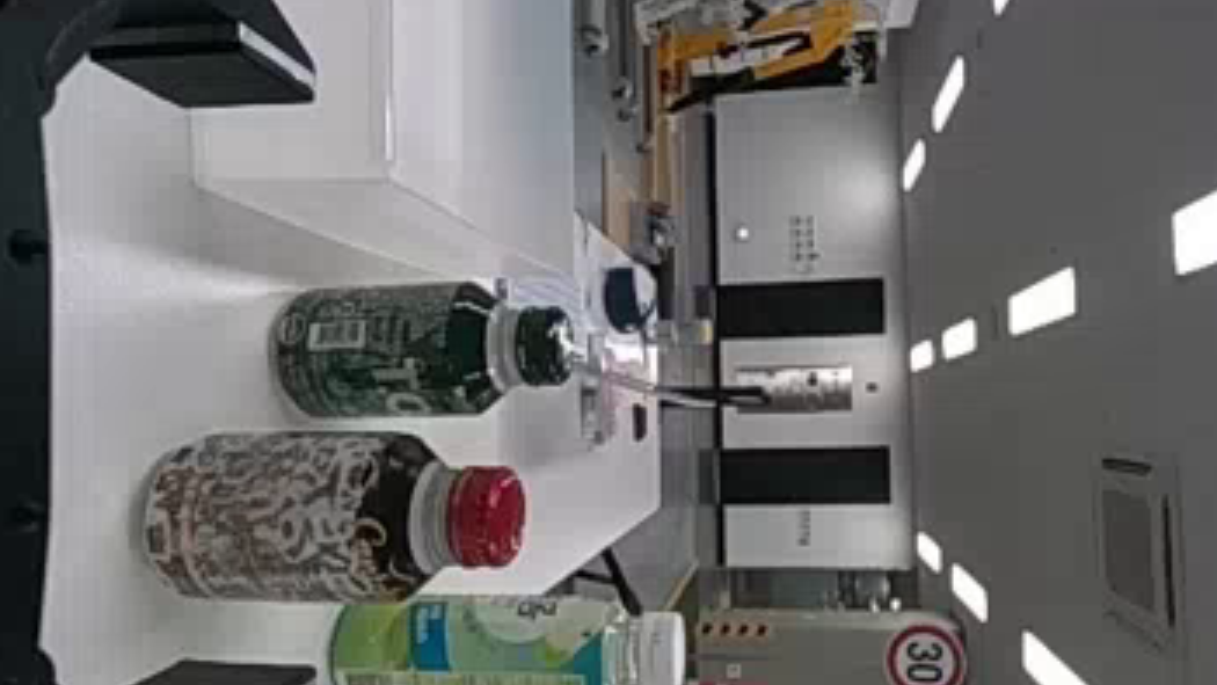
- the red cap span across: 1.1 inches
